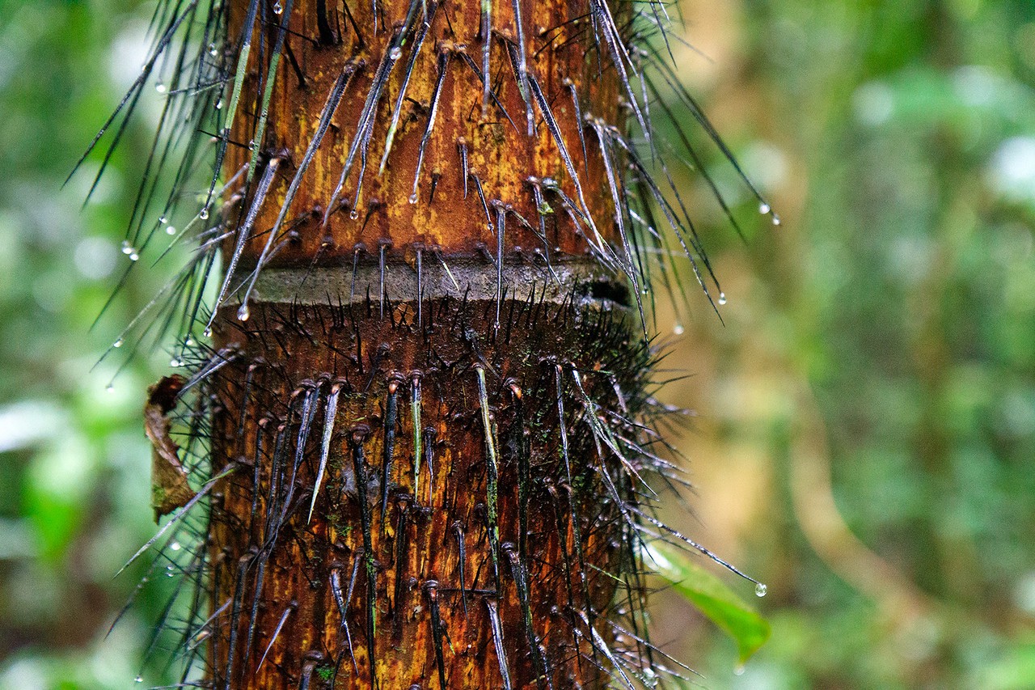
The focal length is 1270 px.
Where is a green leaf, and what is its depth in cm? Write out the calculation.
Pixel: (711, 598)
Edge pixels: (649, 544), (764, 644)
Span in pixels = √((764 − 649)² + (644 − 544)²) = 152 px
True span ≈ 5.1 cm
Distance from the camera = focal length × true span / span in pixels = 1270 × 5.1 / 152 = 42.6 cm
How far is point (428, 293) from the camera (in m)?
0.314
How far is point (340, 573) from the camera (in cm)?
31.4
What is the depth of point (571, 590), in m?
0.323
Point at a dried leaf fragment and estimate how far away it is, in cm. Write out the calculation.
Pixel: (165, 449)
Edge pixels: (162, 377), (169, 513)
Span in pixels = √((169 − 162)² + (513 − 377)²) = 136 px
True span ≈ 3.7 cm
Distance from the camera = focal length × true span / span in pixels = 1270 × 3.7 / 136 = 34.6 cm
